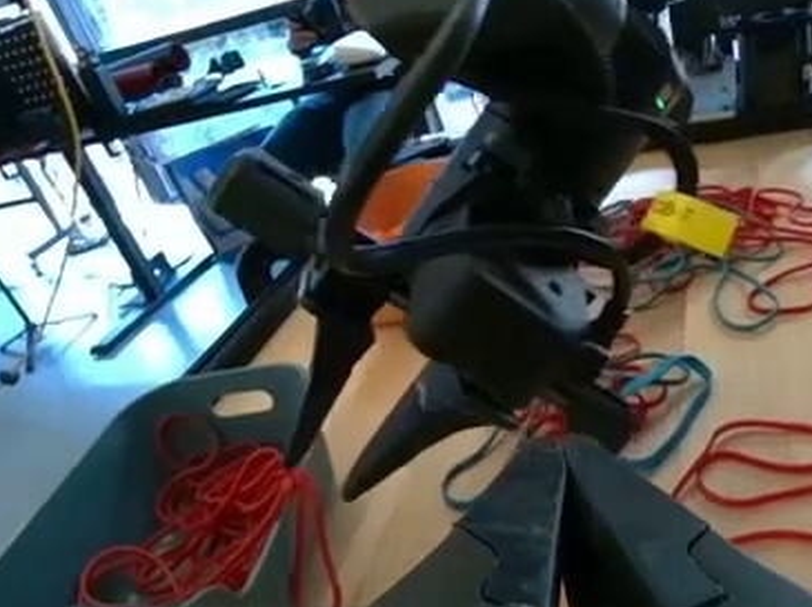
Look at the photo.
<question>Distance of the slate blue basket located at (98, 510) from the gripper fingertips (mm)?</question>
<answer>300</answer>
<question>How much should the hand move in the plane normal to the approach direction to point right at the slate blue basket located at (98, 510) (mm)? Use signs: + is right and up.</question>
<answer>(-195, -131)</answer>
